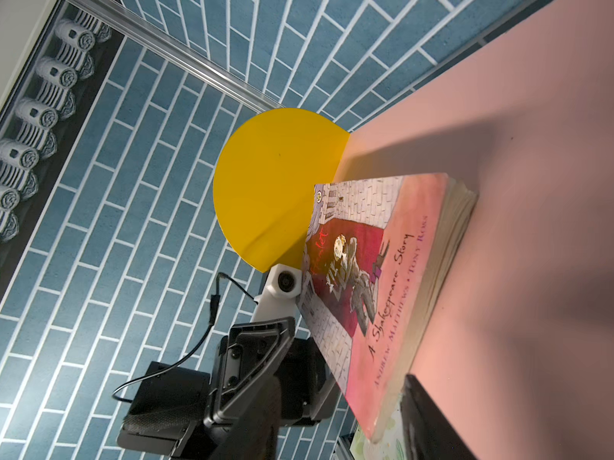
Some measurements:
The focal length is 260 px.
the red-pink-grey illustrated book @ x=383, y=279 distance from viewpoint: 152 mm
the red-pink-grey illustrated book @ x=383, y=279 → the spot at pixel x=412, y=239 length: 29 mm
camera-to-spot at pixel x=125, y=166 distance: 590 mm
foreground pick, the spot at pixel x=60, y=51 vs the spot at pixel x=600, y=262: the spot at pixel x=600, y=262
